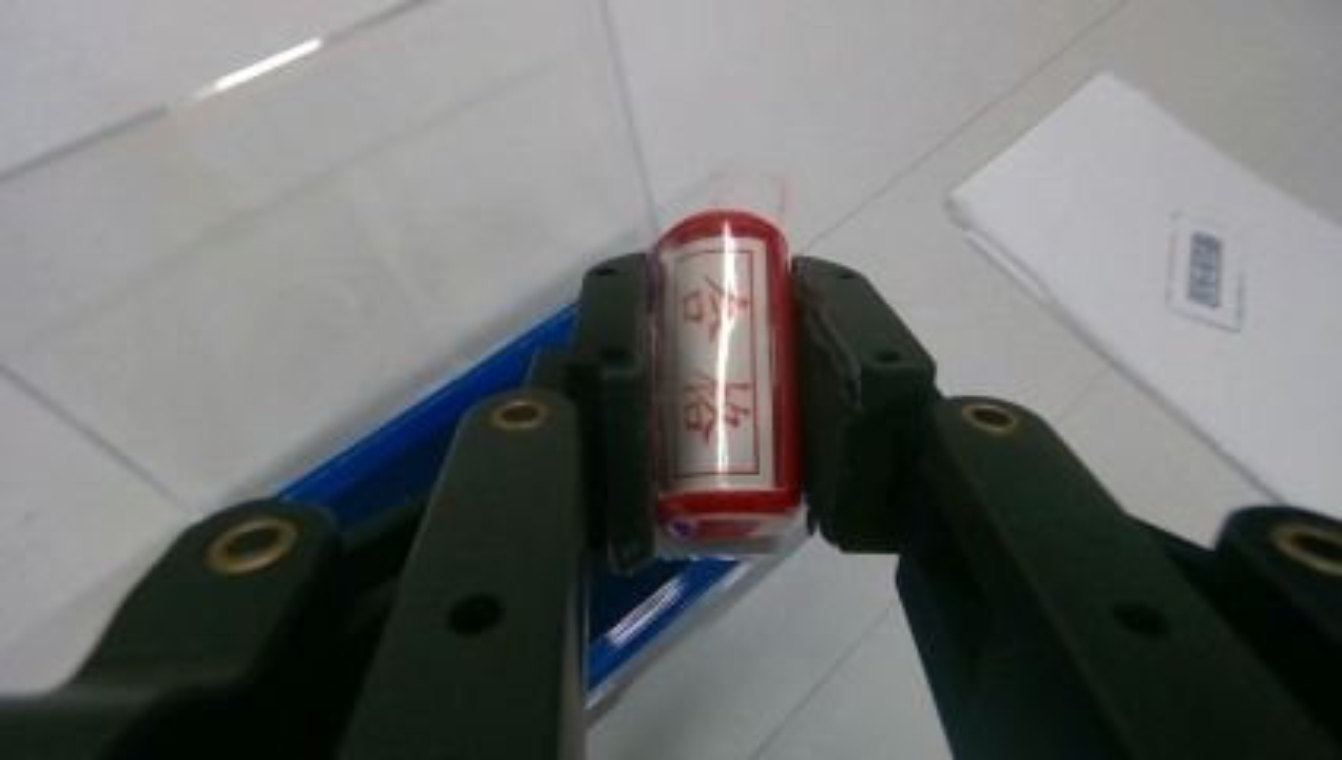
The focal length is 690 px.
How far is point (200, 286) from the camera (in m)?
0.204
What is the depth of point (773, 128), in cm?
24.7
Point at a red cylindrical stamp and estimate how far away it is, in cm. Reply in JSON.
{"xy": [723, 365], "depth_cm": 10.2}
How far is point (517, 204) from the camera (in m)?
0.225
